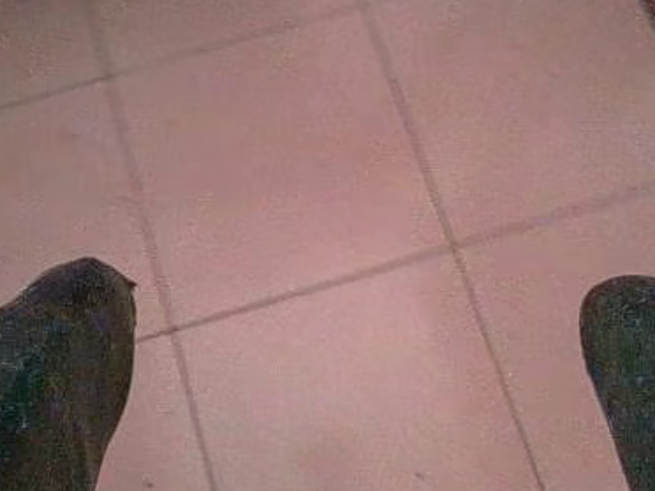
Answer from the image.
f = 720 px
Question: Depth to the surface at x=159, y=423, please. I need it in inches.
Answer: around 26.7in

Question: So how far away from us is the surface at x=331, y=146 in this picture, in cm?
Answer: around 76.3cm

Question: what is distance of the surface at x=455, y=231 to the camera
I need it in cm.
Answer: around 73.7cm

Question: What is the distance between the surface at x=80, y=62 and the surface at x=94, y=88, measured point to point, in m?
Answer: around 0.040m

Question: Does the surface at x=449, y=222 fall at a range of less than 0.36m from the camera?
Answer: no

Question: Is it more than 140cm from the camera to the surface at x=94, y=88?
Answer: no

